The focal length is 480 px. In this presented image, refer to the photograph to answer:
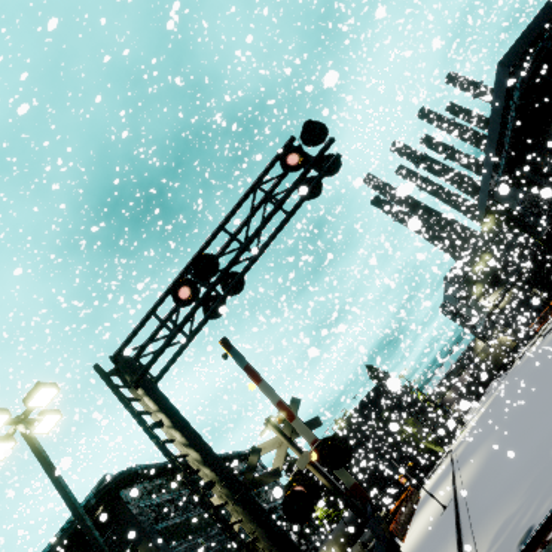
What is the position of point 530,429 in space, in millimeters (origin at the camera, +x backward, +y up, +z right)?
(-17826, -5486, 9196)

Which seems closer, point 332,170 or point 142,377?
point 142,377

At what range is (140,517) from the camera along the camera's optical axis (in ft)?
94.5

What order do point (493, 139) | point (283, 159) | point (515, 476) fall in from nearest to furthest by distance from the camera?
1. point (283, 159)
2. point (515, 476)
3. point (493, 139)

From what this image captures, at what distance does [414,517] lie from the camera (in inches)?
1339

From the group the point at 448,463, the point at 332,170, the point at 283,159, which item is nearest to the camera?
the point at 283,159

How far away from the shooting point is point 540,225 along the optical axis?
134 feet

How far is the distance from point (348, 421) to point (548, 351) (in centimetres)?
3742

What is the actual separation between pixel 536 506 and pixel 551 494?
21.8 inches

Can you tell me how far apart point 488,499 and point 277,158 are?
41.2 ft

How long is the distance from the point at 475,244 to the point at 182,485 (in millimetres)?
60157

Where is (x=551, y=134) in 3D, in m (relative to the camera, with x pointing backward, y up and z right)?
(-29.68, 8.91, 17.12)

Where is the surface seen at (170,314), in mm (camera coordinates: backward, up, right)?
(-12640, -985, -2820)

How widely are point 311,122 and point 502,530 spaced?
1046 cm

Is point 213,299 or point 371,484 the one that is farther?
point 371,484

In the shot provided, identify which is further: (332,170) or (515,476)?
(515,476)

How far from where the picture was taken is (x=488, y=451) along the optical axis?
2453 centimetres

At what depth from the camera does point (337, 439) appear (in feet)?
36.9

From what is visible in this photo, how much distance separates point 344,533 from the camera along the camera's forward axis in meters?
36.8

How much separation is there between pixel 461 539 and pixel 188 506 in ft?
80.4

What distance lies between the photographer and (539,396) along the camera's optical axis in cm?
2187

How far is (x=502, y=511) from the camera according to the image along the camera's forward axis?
42.0ft

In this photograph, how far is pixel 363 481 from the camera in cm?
6539
